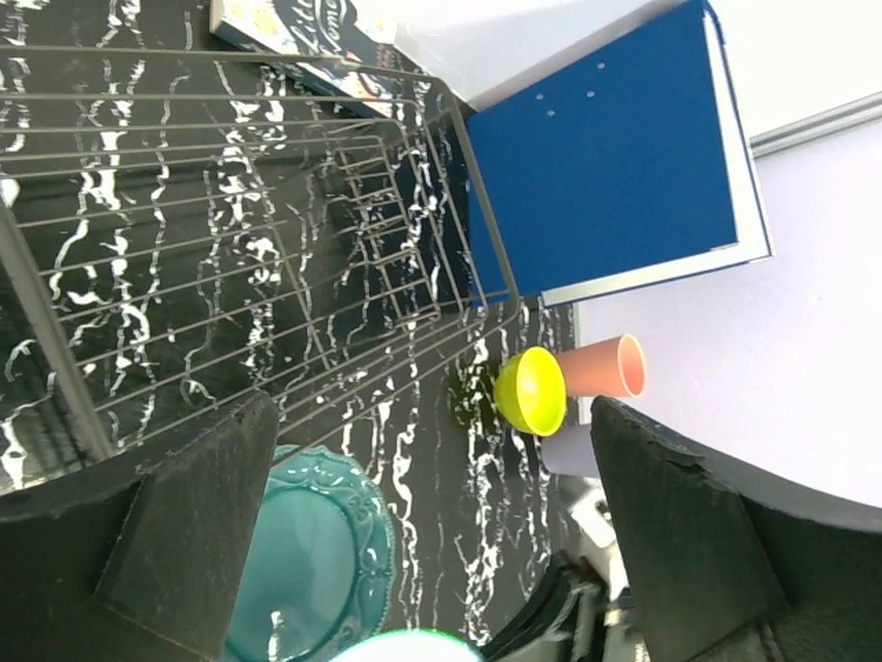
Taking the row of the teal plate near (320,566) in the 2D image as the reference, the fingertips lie above it.
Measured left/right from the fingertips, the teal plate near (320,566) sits 0.104 metres to the left.
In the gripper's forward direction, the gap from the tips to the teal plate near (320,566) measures 0.065 metres.
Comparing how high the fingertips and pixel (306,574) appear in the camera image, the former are higher.
